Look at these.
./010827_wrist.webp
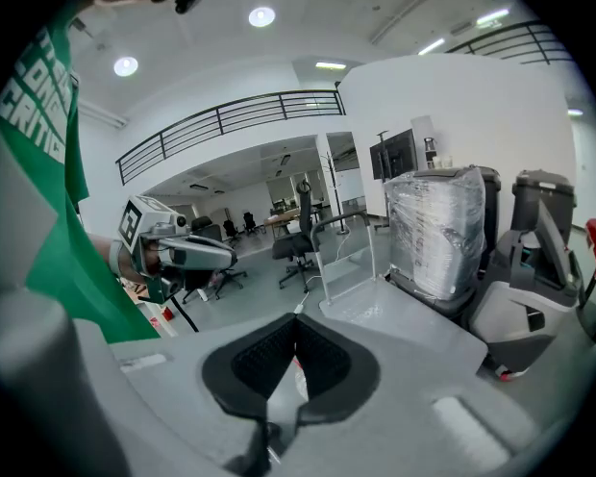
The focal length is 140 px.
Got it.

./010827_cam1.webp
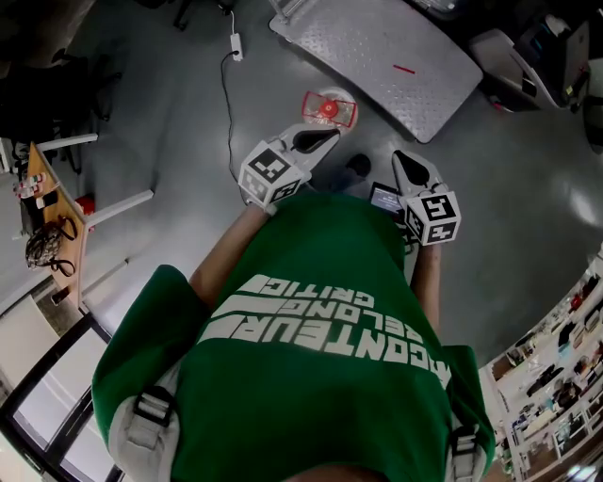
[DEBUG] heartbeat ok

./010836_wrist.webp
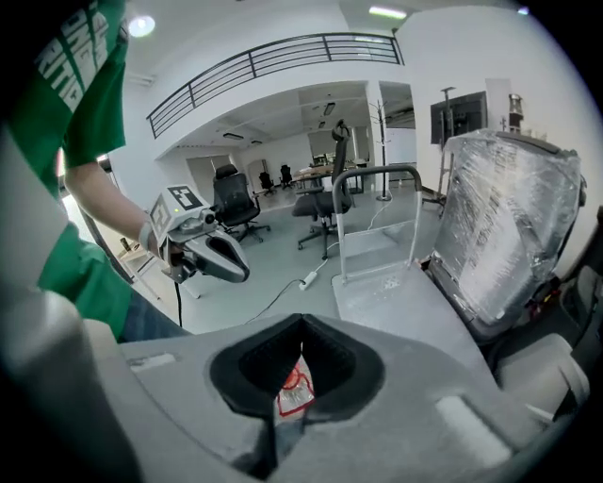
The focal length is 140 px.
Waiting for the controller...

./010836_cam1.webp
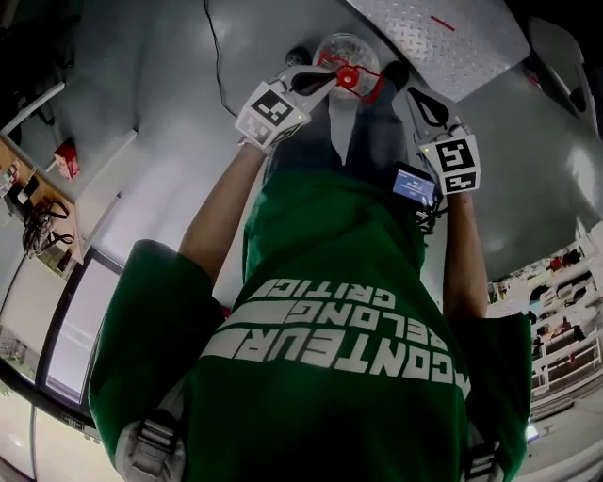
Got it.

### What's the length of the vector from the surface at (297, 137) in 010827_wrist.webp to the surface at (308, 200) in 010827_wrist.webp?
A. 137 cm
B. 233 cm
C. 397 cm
B

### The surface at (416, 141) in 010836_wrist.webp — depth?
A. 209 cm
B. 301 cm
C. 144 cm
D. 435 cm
A

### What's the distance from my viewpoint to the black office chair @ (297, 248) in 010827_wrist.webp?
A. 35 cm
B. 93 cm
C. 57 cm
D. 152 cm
D

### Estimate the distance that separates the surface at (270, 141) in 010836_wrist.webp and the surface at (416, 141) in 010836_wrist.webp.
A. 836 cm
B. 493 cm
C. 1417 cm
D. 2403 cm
B

